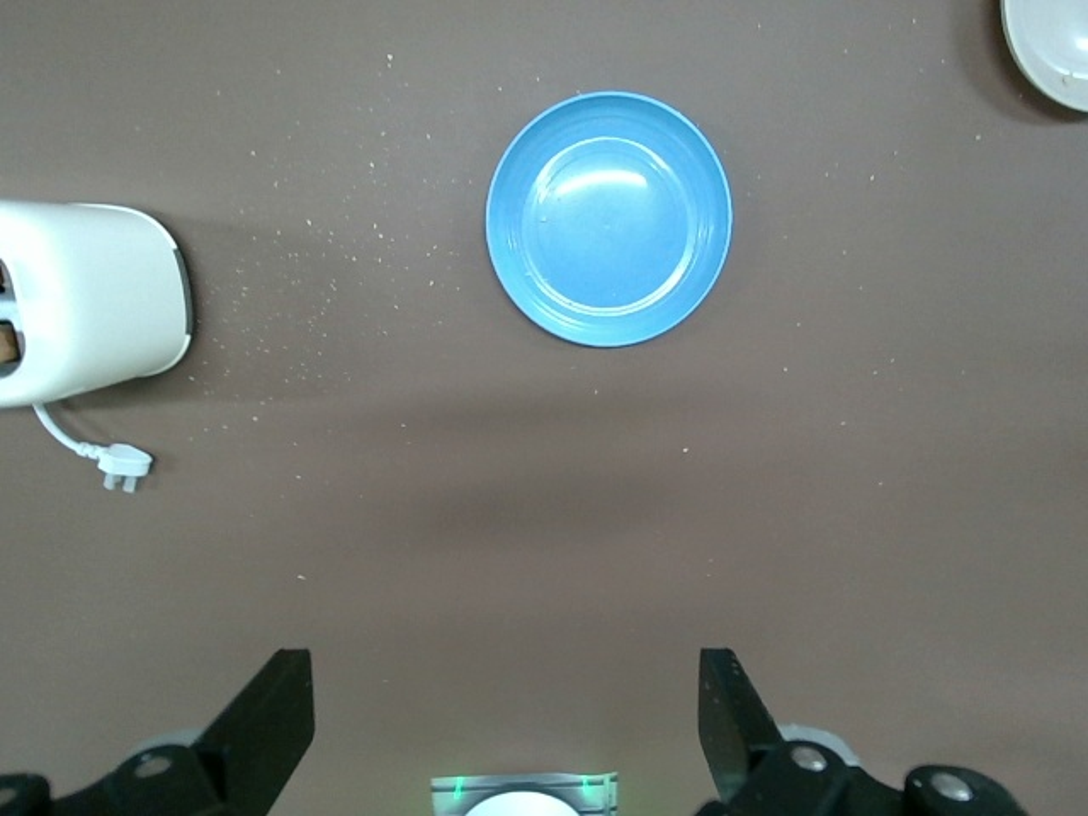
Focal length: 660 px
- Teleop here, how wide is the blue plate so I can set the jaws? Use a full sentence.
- The real-world width of the blue plate is close to 19.8 centimeters.
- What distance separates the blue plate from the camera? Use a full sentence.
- The camera depth at the blue plate is 54.4 centimeters.
